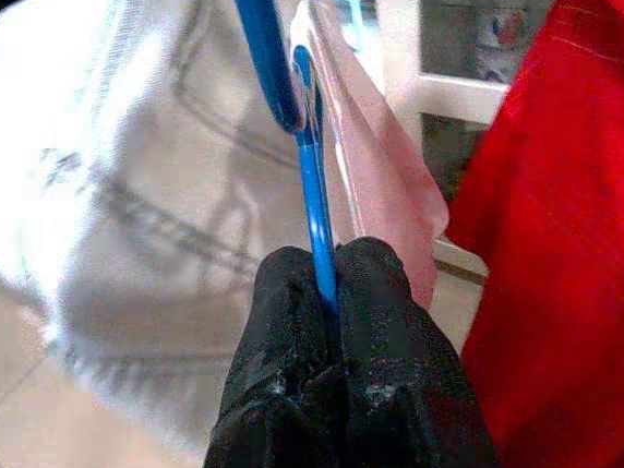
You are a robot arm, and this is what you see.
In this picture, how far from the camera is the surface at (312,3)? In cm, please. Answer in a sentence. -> The z-distance from the camera to the surface at (312,3) is 13.7cm.
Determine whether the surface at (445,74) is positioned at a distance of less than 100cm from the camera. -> yes
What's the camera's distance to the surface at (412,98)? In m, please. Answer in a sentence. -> Looking through the camera, the surface at (412,98) is about 0.633m away.
